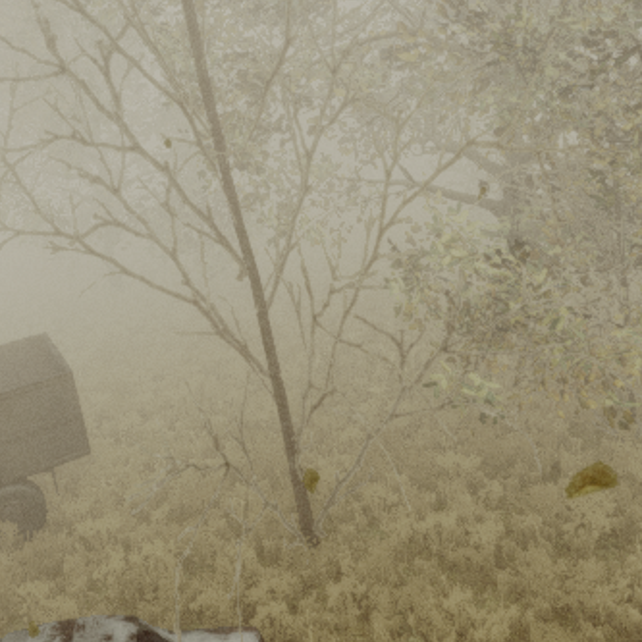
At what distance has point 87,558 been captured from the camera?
9.13 m

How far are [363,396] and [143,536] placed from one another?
5074 mm

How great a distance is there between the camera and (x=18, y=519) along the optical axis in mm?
9597

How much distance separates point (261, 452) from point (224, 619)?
324cm

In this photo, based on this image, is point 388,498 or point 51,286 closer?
point 388,498

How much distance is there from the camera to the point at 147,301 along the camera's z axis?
849 inches

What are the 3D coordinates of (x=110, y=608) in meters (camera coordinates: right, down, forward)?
(-2.86, 3.80, 8.35)

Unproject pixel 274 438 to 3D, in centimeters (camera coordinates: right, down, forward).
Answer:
(-95, 215, 1181)

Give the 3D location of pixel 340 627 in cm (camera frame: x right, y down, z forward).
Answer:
(15, 358, 786)

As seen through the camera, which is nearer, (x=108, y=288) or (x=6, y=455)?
(x=6, y=455)

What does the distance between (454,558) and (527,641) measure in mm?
1119

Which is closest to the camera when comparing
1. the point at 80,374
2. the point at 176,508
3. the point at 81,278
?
the point at 176,508

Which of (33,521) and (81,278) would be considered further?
(81,278)

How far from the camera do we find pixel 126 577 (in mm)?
8275

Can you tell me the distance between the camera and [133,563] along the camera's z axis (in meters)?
8.66

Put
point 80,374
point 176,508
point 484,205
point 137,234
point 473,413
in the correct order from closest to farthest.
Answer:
1. point 137,234
2. point 176,508
3. point 473,413
4. point 484,205
5. point 80,374

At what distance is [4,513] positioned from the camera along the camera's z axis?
946 centimetres

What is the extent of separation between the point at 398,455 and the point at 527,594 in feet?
10.4

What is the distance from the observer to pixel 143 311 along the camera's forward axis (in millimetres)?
20963

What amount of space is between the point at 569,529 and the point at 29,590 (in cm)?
703

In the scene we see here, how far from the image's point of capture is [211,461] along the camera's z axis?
11089 mm

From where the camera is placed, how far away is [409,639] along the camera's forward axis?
7.68 meters

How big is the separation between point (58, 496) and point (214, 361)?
5682 millimetres
